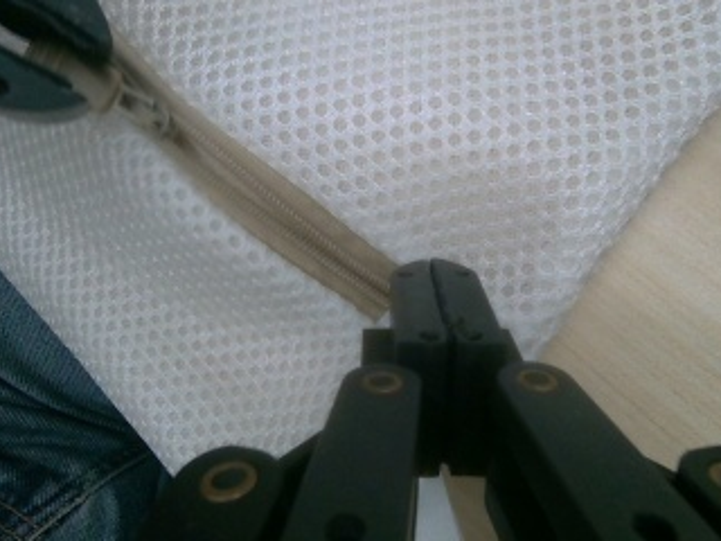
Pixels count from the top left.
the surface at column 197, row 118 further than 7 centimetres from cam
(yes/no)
Yes

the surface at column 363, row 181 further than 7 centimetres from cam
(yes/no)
Yes

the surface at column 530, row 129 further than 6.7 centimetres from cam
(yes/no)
Yes

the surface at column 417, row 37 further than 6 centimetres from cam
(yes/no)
Yes

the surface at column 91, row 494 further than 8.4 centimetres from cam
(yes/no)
Yes

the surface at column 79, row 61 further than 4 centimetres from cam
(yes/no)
Yes

